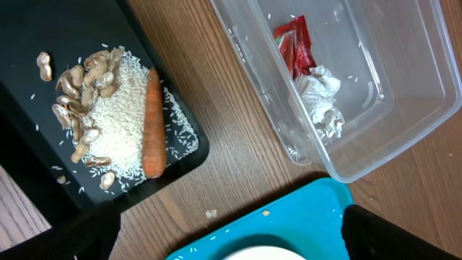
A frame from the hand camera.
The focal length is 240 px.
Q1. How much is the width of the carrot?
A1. Roughly 2.2 centimeters

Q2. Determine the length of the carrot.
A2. Roughly 12.6 centimeters

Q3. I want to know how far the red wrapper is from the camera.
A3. Roughly 29.0 centimeters

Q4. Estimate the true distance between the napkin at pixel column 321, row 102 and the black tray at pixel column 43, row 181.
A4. Roughly 31.9 centimeters

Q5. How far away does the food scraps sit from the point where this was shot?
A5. Roughly 26.7 centimeters

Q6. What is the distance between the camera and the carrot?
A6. Roughly 26.8 centimeters

